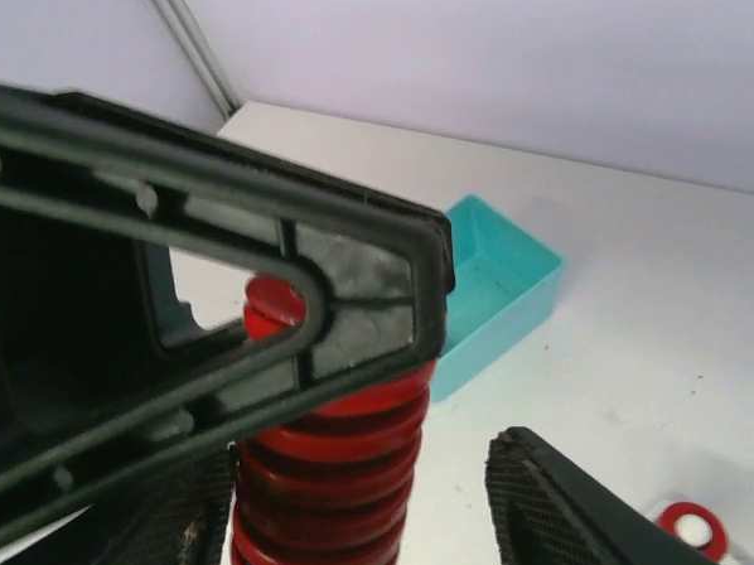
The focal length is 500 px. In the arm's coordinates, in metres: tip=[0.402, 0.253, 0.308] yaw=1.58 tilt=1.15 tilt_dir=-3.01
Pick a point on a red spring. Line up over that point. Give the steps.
Red spring: pixel (323, 478)
Spot straight below the gripper: (355, 451)
Error right in the picture ~ -0.001 m
Error up in the picture ~ -0.009 m
Picture right, in the arm's axes = (cos(yaw), sin(yaw)) = (cos(1.58), sin(1.58)) = (-0.009, 1.000)
Picture up, in the arm's axes = (-sin(yaw), cos(yaw)) = (-1.000, -0.009)
Move = error right * picture right + error up * picture up = -0.001 * (-0.009, 1.000) + (-0.009) * (-1.000, -0.009) = (0.009, -0.001) m
Goal = tip + move = (0.402, 0.253) + (0.009, -0.001) = (0.411, 0.252) m
Length of the move = sqrt(0.009**2 + (-0.001)**2) = 0.009 m
Lined up before moving (within 0.02 m)? 0.009 < 0.02, so yes
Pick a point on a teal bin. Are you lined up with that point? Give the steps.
Teal bin: pixel (508, 274)
Spot straight below the gripper: (355, 451)
Error right in the picture ~ 0.066 m
Error up in the picture ~ 0.254 m
Picture right, in the arm's axes = (cos(yaw), sin(yaw)) = (cos(1.58), sin(1.58)) = (-0.009, 1.000)
Picture up, in the arm's axes = (-sin(yaw), cos(yaw)) = (-1.000, -0.009)
Move = error right * picture right + error up * picture up = 0.066 * (-0.009, 1.000) + 0.254 * (-1.000, -0.009) = (-0.255, 0.064) m
Goal = tip + move = (0.402, 0.253) + (-0.255, 0.064) = (0.147, 0.317) m
Length of the move = sqrt((-0.255)**2 + 0.064**2) = 0.263 m
Lined up (within 0.02 m)? 0.263 >= 0.02, so no
